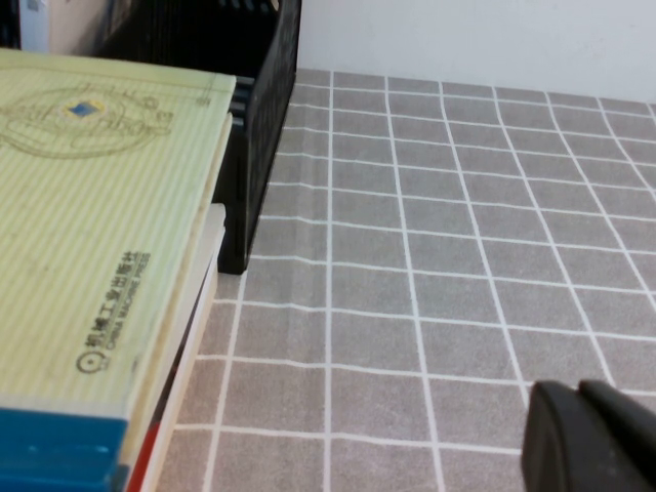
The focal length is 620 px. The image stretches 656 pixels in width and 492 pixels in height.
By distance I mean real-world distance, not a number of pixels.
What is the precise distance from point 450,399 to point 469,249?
0.12 m

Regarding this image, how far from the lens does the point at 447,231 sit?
402 mm

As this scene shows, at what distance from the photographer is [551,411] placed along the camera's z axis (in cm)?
10.3

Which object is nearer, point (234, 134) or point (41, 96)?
point (41, 96)

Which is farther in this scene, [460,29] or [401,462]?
[460,29]

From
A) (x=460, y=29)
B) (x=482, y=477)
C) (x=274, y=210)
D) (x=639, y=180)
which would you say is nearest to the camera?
(x=482, y=477)

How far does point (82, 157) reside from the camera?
21.5 centimetres

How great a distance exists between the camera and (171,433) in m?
0.27

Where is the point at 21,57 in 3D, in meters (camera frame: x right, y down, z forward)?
(-0.126, -0.084, 0.260)

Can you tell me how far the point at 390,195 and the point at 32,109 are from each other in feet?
0.81

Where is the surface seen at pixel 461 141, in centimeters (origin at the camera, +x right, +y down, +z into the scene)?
(10.7, -9.3, 49.2)

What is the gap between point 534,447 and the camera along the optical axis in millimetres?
113

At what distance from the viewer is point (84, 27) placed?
1.372 ft

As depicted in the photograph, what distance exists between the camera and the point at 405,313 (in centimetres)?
34.0

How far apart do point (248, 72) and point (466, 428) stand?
37.3 centimetres

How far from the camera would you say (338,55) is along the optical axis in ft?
1.81

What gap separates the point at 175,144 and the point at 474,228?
0.24 meters

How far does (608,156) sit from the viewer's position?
50.0 cm

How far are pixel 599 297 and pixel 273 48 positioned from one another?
23.7 centimetres

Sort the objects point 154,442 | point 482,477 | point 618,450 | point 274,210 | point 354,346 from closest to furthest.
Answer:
point 618,450 → point 154,442 → point 482,477 → point 354,346 → point 274,210

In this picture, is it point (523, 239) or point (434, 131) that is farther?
point (434, 131)

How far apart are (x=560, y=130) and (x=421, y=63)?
0.13m

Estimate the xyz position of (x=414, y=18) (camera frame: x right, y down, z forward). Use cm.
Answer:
(7.5, -20.4, 53.1)
